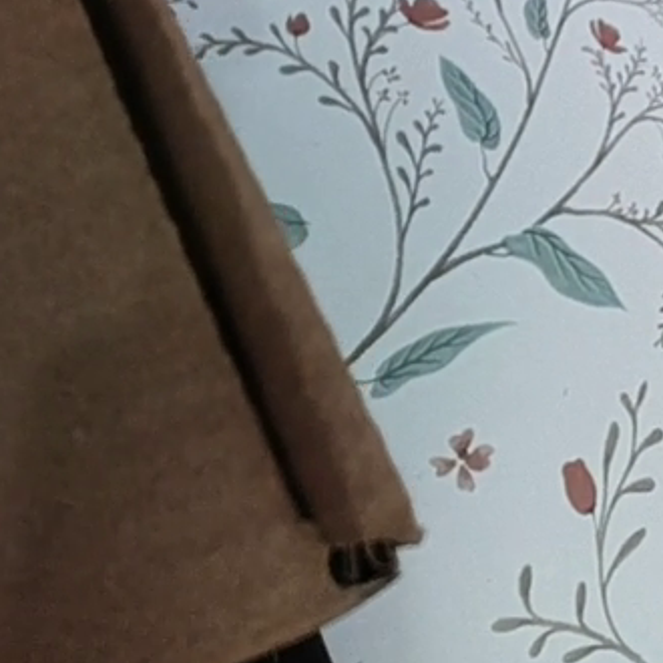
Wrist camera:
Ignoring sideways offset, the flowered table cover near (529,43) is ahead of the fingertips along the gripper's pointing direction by 9.9 cm.
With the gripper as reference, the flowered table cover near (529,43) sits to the right.
